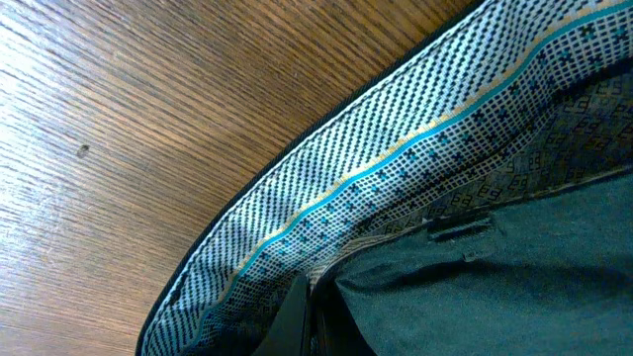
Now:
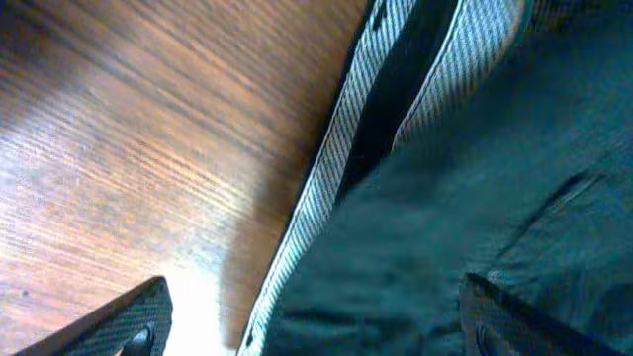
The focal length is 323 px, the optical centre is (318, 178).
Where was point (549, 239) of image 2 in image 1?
out of view
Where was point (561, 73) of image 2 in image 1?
out of view
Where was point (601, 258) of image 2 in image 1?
out of view
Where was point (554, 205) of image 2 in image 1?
out of view
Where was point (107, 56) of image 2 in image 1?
out of view
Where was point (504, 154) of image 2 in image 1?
out of view
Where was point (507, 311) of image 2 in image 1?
on the gripper
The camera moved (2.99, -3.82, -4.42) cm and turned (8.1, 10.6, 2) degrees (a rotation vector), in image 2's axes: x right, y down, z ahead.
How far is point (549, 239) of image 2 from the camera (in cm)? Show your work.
In image 1: out of view, so can't triangulate
Depth ≈ 18.6 cm
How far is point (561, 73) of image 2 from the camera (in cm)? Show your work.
In image 1: out of view, so can't triangulate
Depth ≈ 13.3 cm
